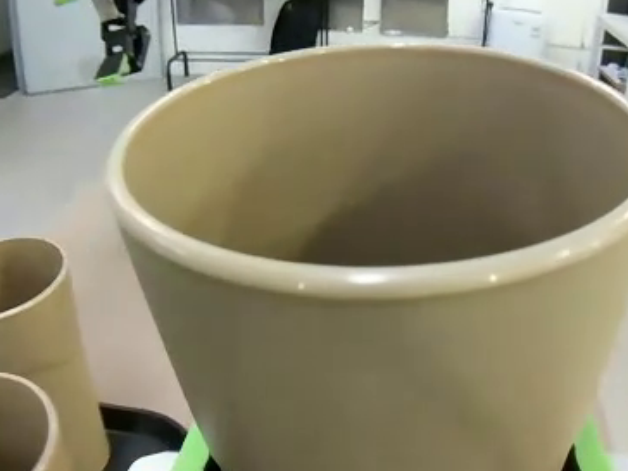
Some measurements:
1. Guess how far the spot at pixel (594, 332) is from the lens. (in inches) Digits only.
2.8
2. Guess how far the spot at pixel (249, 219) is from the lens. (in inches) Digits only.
4.8
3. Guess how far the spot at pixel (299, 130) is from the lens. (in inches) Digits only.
4.8
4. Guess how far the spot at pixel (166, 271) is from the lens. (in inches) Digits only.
2.7
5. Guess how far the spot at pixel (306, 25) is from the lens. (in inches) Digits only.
143.6
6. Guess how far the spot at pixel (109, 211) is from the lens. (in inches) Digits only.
29.0
